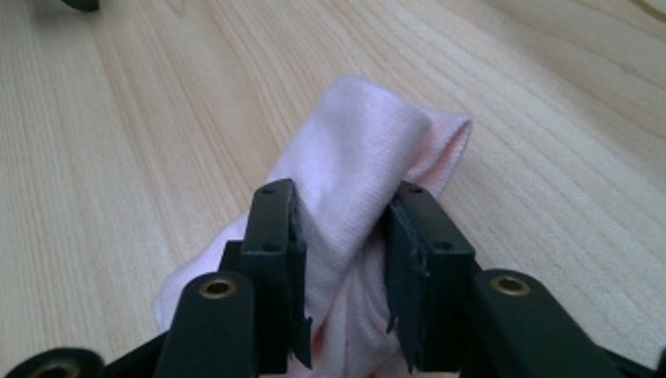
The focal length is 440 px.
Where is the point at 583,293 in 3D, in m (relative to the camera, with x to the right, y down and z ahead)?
(0.062, 0.026, 0.114)

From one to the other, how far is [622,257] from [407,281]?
7.0cm

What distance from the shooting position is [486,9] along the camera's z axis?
162 mm

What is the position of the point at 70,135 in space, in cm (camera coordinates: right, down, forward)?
(-10.8, -2.2, 17.3)

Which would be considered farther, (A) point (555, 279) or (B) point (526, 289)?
(A) point (555, 279)

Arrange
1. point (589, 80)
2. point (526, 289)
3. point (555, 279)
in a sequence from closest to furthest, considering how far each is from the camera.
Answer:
point (526, 289)
point (555, 279)
point (589, 80)

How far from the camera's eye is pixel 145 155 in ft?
0.525

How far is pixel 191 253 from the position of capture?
13.9 centimetres

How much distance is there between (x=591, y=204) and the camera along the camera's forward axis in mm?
124

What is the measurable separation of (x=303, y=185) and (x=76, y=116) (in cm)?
13.2

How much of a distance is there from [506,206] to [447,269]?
0.065 metres

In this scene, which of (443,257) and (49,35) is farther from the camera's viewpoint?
(49,35)

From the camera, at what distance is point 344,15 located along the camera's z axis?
174mm

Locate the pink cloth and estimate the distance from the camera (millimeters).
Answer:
(360, 155), 92 millimeters

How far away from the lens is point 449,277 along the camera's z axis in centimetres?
7.1

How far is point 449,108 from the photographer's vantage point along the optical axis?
146 millimetres

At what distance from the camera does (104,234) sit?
148 millimetres

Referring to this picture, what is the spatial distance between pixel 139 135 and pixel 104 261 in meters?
0.050
